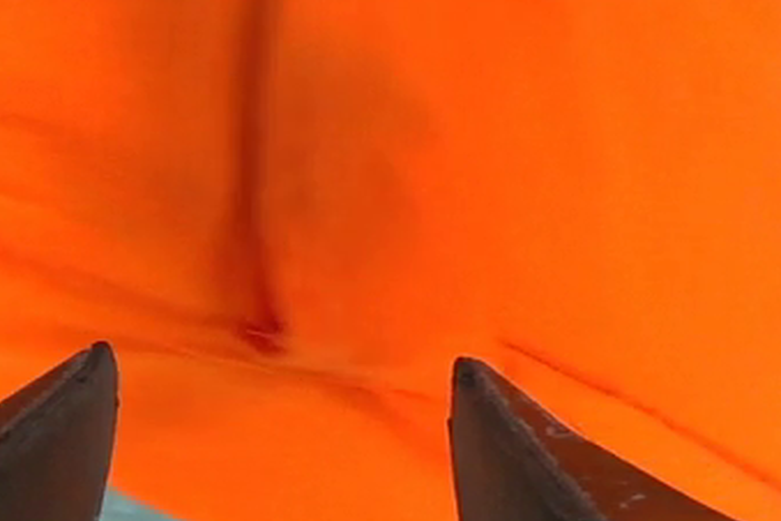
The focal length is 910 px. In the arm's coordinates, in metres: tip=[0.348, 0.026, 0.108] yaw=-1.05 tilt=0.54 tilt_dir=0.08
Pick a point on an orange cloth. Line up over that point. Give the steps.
Orange cloth: at (337, 51)
Going straight down, the gripper lands at: (208, 199)
Error right in the picture: about 0.032 m
Error up in the picture: about 0.037 m
Picture right, in the arm's axes = (cos(yaw), sin(yaw)) = (cos(-1.05), sin(-1.05)) = (0.498, -0.867)
Picture up, in the arm's axes = (-sin(yaw), cos(yaw)) = (0.867, 0.498)
Move = error right * picture right + error up * picture up = 0.032 * (0.498, -0.867) + 0.037 * (0.867, 0.498) = (0.048, -0.009) m
New position = tip + move = (0.348, 0.026) + (0.048, -0.009) = (0.396, 0.017) m
Distance to move = sqrt(0.048^2 + (-0.009)^2) = 0.049 m
Lined up to begin with (within 0.02 m)? 0.049 >= 0.02, so no
